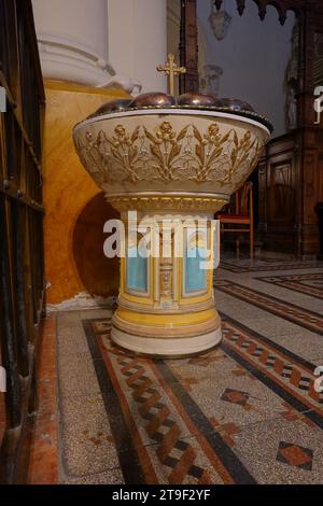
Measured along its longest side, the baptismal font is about 1.25 m.
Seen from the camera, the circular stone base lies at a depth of 2.11 m.
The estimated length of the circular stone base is 0.46 m.
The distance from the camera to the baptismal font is 2.09 m.
